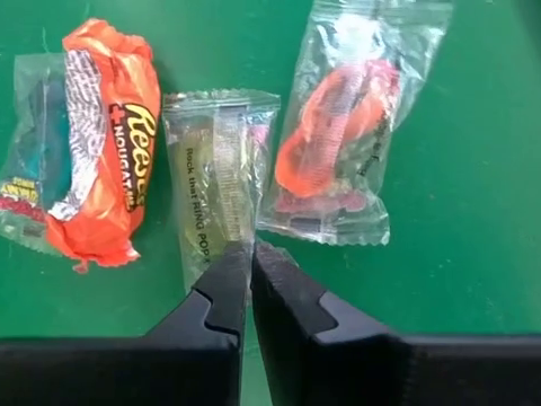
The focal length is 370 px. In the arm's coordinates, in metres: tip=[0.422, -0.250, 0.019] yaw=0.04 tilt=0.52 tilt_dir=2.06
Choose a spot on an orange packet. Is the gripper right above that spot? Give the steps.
Orange packet: pixel (109, 135)
Spot straight below the gripper: (261, 262)
Gap right in the image ≈ -0.042 m
Gap up in the image ≈ 0.040 m
Image right, in the arm's axes = (cos(yaw), sin(yaw)) = (cos(0.04), sin(0.04)) = (0.999, 0.040)
Image up, in the arm's axes = (-sin(yaw), cos(yaw)) = (-0.040, 0.999)
Move = gap right × image right + gap up × image up = -0.042 × (0.999, 0.040) + 0.040 × (-0.040, 0.999) = (-0.044, 0.038) m
Goal = tip + move = (0.422, -0.250) + (-0.044, 0.038) = (0.378, -0.212) m
Distance to move = √((-0.044)² + 0.038²) = 0.058 m
Lined up (within 0.02 m)? 0.058 ≥ 0.02, so no
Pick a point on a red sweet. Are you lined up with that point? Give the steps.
Red sweet: pixel (346, 134)
Spot straight below the gripper: (261, 262)
Gap right in the image ≈ 0.028 m
Gap up in the image ≈ 0.038 m
Image right, in the arm's axes = (cos(yaw), sin(yaw)) = (cos(0.04), sin(0.04)) = (0.999, 0.040)
Image up, in the arm's axes = (-sin(yaw), cos(yaw)) = (-0.040, 0.999)
Move = gap right × image right + gap up × image up = 0.028 × (0.999, 0.040) + 0.038 × (-0.040, 0.999) = (0.026, 0.039) m
Goal = tip + move = (0.422, -0.250) + (0.026, 0.039) = (0.448, -0.211) m
Distance to move = √(0.026² + 0.039²) = 0.047 m
Lined up (within 0.02 m)? 0.047 ≥ 0.02, so no
